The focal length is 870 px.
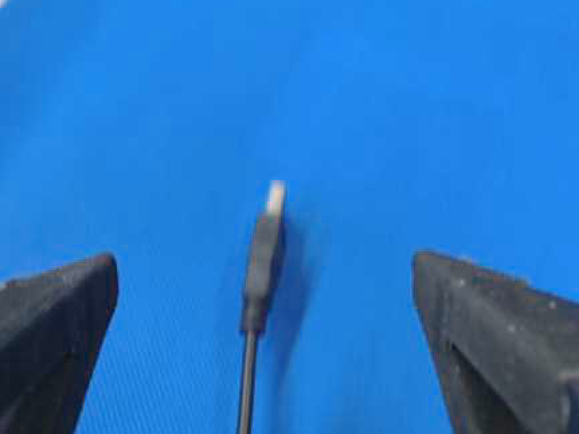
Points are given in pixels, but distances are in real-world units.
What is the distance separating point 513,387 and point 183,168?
0.602ft

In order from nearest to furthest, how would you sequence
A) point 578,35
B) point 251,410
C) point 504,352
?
point 504,352, point 251,410, point 578,35

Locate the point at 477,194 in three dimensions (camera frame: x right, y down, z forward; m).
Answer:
(0.058, -0.007, 0.270)

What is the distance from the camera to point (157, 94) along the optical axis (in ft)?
0.96

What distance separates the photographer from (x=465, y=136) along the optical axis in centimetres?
28.5

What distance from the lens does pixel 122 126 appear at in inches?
11.10

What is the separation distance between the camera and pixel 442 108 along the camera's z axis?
292 millimetres

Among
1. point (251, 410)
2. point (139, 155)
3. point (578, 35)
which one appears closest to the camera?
point (251, 410)

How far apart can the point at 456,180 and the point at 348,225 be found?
0.04 meters

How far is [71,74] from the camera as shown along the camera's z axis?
296 millimetres

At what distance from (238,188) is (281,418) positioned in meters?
0.08

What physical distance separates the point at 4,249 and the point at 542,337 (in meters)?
0.19

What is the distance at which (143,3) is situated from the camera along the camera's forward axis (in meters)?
0.32

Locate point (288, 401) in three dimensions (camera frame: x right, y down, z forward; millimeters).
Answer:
(0, 48, 228)

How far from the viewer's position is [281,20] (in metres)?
0.32

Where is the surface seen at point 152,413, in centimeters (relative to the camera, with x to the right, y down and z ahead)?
(-3.5, 5.1, 22.4)

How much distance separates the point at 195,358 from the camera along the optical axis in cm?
23.4

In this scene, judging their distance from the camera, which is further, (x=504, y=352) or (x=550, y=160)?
(x=550, y=160)

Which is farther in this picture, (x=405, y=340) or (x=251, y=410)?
(x=405, y=340)

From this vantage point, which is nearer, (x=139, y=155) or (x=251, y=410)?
(x=251, y=410)

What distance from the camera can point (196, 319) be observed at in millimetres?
241

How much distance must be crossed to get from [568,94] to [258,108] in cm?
10.5

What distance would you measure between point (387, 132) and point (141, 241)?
0.09m
